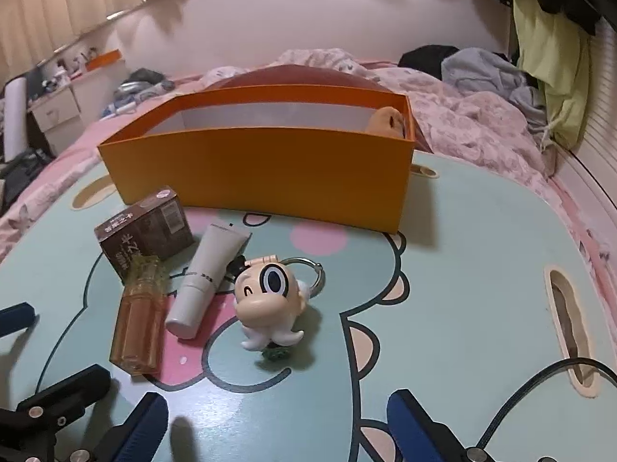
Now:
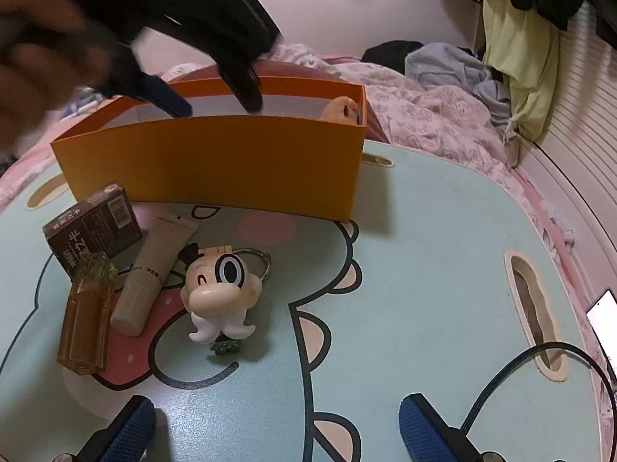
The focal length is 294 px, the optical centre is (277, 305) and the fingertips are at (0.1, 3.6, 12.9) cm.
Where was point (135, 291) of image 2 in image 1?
[189, 295]
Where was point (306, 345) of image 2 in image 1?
[356, 354]
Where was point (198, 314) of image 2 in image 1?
[245, 323]
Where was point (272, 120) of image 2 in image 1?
[320, 133]
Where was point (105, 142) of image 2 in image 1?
[153, 148]
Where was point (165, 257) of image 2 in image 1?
[219, 263]
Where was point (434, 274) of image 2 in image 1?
[477, 288]
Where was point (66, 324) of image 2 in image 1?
[118, 325]
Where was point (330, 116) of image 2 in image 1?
[376, 128]
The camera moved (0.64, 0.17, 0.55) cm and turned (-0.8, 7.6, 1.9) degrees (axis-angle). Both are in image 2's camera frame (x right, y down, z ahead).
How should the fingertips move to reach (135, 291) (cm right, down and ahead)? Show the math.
Match in image 1: (189, 295)
Lens distortion: too large to triangulate
Estimated depth ~ 13.5 cm
Right of the camera ~ -7.1 cm
Down from the camera ~ -0.7 cm
Offset = (right, down, depth) - fingertips = (-7.1, -0.7, 13.5) - (0.1, 3.6, 12.9) = (-7.2, -4.3, 0.6) cm
Would the fingertips close on that exact spot? no
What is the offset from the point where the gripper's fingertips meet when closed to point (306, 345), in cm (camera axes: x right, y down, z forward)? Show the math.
Match in image 1: (356, 354)
Lens distortion: too large to triangulate
Estimated depth ~ 12.9 cm
Right of the camera = (x - centre x) * depth / focal length = (306 - 277) * 12.9 / 294 = 1.3 cm
Down from the camera = (y - centre y) * depth / focal length = (345 - 305) * 12.9 / 294 = 1.8 cm
Offset = (right, down, depth) - fingertips = (1.3, 1.8, 12.9) - (0.1, 3.6, 12.9) = (1.2, -1.8, 0.0) cm
Would the fingertips close on that exact spot? maybe
